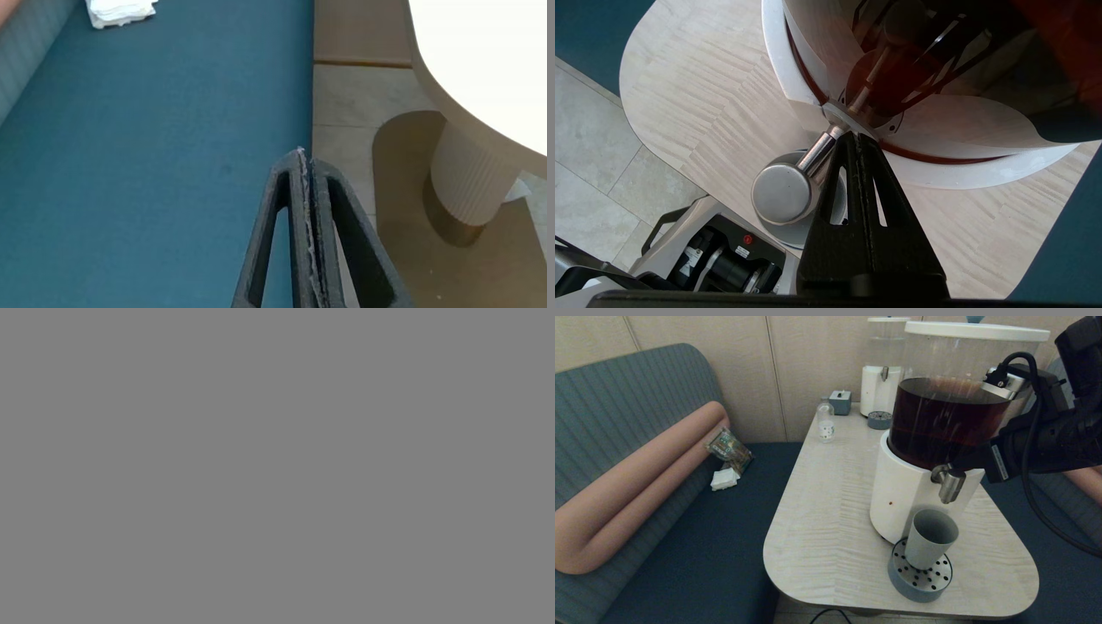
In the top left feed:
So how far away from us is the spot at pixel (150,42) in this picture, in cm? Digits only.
94.2
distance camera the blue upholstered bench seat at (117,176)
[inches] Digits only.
27.7
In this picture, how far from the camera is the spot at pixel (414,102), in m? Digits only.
1.503
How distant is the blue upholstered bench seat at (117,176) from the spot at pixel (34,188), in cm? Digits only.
11.9
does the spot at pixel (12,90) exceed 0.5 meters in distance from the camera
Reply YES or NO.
YES.
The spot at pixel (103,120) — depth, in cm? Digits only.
78.7
